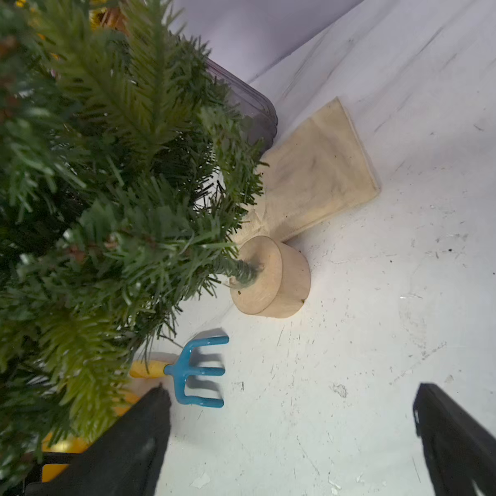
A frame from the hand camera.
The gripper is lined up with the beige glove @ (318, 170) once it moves 31mm to the right and 12mm up.
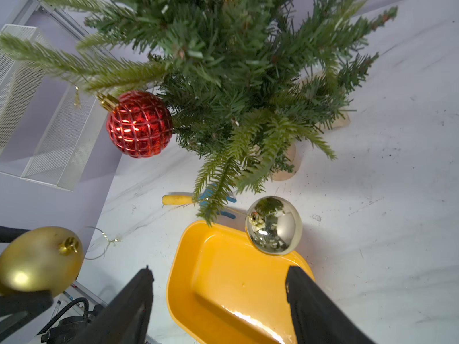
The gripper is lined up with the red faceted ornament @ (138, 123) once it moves 67mm to the left and 47mm up.
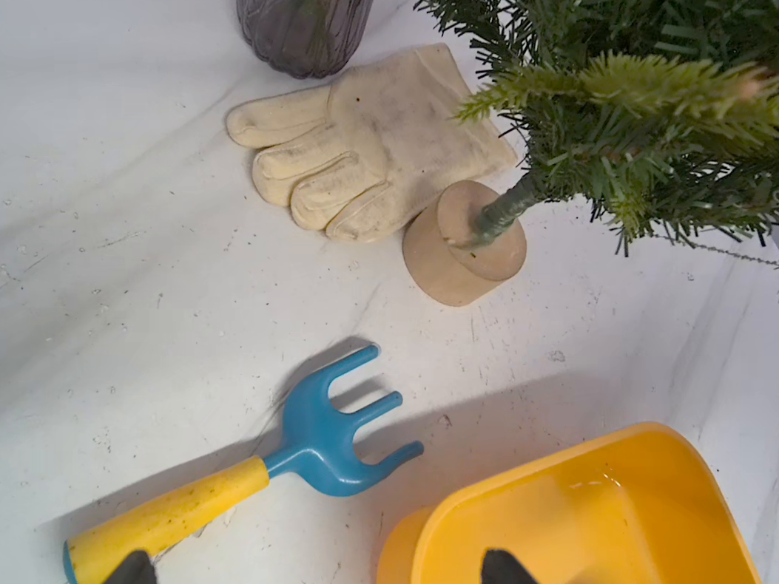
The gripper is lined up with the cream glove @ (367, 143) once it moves 31mm to the right and 11mm up.
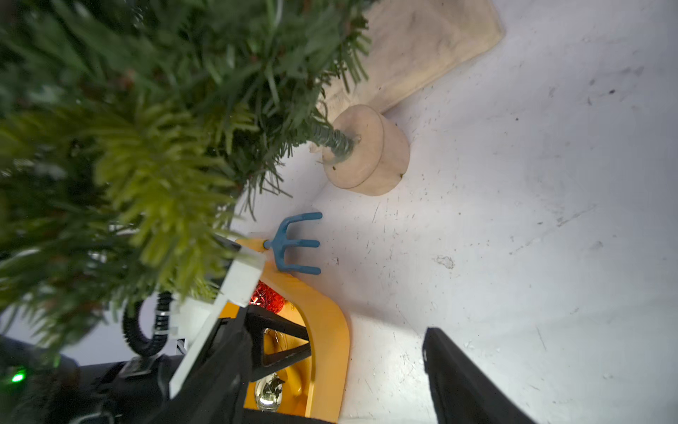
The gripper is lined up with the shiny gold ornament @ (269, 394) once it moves 86mm to the left and 248mm down.
